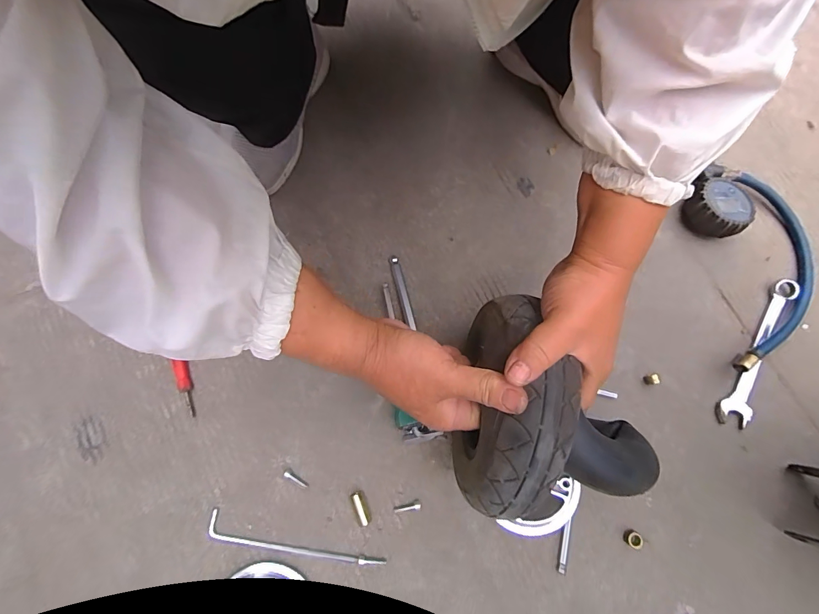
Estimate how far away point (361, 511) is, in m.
0.382
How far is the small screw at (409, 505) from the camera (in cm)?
39.0
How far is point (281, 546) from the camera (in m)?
0.379
